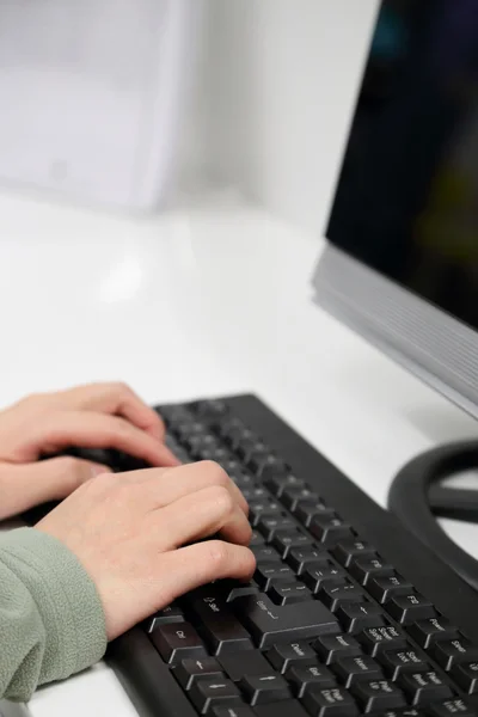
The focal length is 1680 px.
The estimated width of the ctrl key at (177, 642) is 19 mm.
